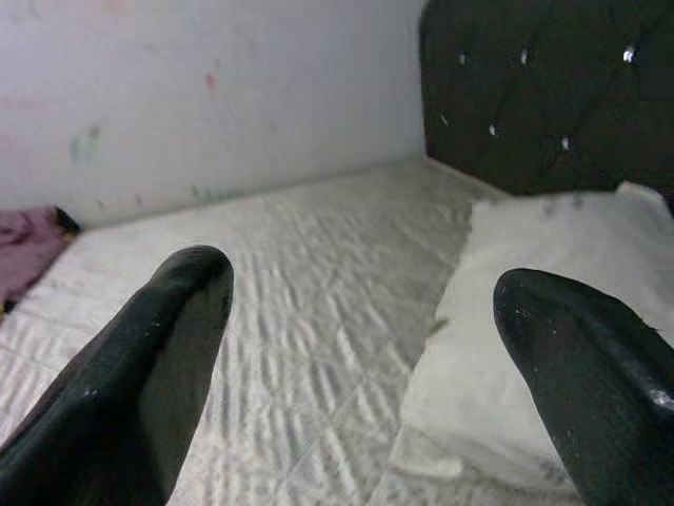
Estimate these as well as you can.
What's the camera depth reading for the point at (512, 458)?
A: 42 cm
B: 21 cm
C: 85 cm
A: 42 cm
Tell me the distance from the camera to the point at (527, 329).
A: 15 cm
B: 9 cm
B: 9 cm
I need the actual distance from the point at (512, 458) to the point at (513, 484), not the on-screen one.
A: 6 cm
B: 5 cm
A: 6 cm
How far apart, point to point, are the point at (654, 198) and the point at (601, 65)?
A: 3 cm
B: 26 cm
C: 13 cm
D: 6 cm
B: 26 cm
